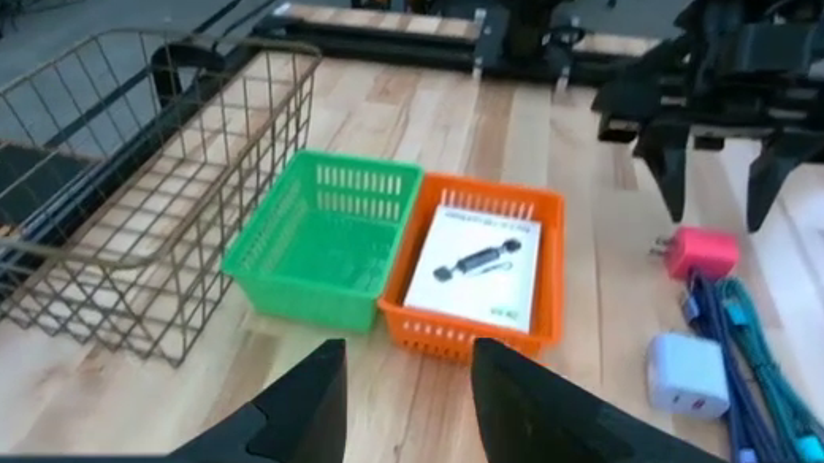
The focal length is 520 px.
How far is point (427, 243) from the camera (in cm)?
39.7
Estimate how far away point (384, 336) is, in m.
0.38
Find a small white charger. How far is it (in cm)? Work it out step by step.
Pixel: (686, 378)
Edges: (688, 335), (688, 414)
Apparent size = 414 - 335 = 79 px
Physical size ≈ 5.2 cm
Distance = focal length * physical size / apparent size = 520 * 5.2 / 79 = 34.2 cm
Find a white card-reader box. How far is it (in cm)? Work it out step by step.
Pixel: (476, 270)
Edges: (420, 254), (535, 277)
Apparent size = sqrt((535 - 420)^2 + (277 - 254)^2) = 117 px
Physical size ≈ 8.5 cm
Distance = focal length * physical size / apparent size = 520 * 8.5 / 117 = 37.8 cm
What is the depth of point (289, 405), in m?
0.07
